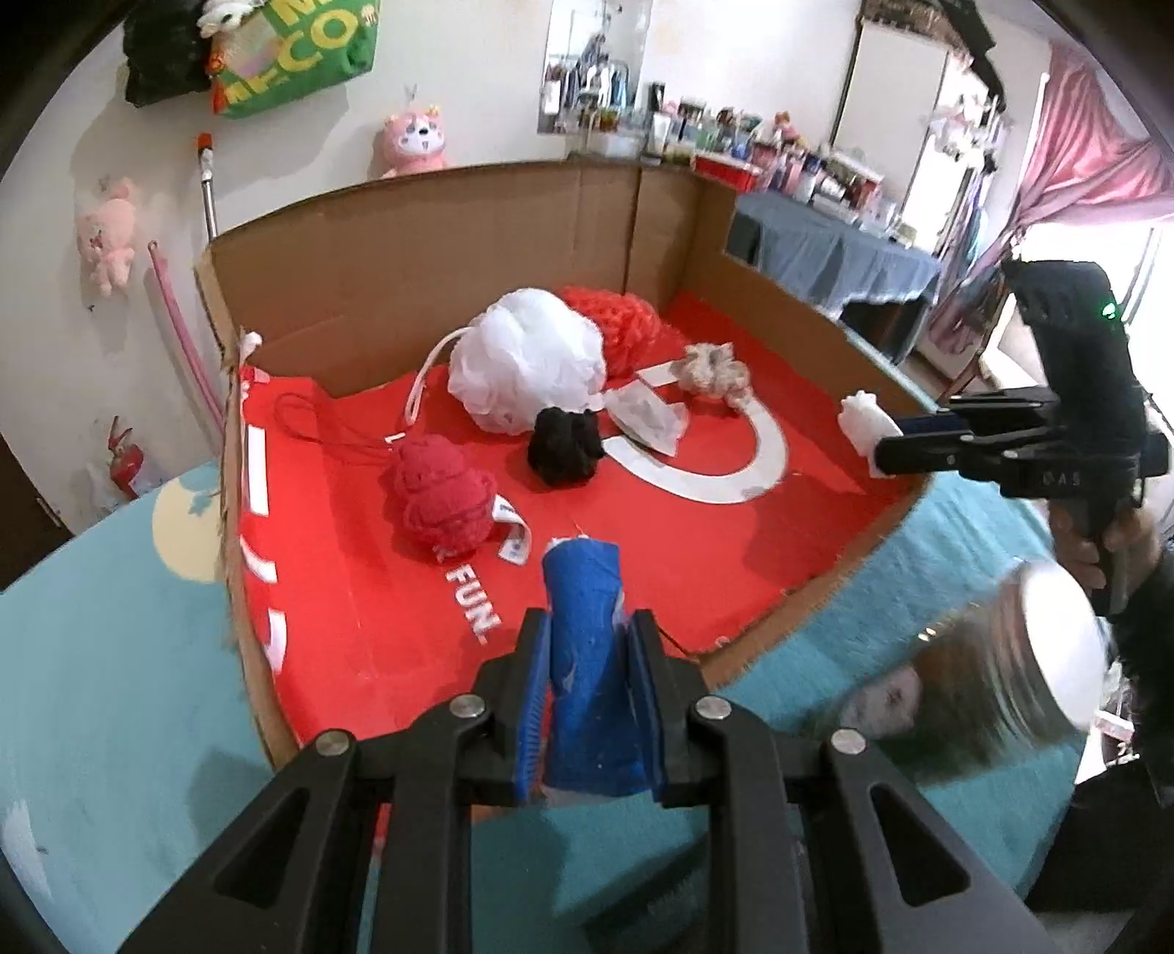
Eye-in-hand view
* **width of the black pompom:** 0.039 m
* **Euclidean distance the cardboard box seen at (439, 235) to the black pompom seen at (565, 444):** 0.156 m
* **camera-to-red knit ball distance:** 0.192 m
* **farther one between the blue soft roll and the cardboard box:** the cardboard box
